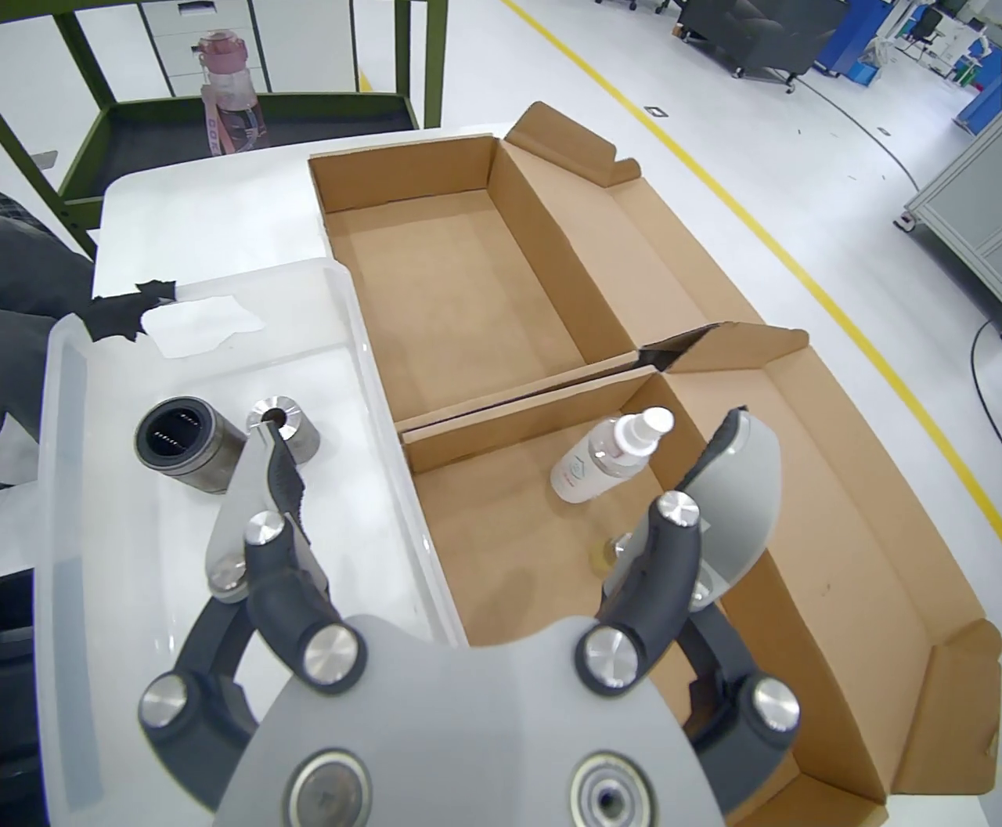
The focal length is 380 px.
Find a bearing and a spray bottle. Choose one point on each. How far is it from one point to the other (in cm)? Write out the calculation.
Bearing: pixel (185, 454), depth ≈ 23.3 cm
Spray bottle: pixel (603, 460), depth ≈ 23.2 cm
Offset in the image plane ≈ 26.5 cm
Depth offset = 23.3 - 23.2 = 0.1 cm
Total distance = √(offset in the image plane² + depth offset²) = √(26.5² + 0.1²) = 26.5 cm
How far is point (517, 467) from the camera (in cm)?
32.1
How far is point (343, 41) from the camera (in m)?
1.427
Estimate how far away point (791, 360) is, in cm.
40.4
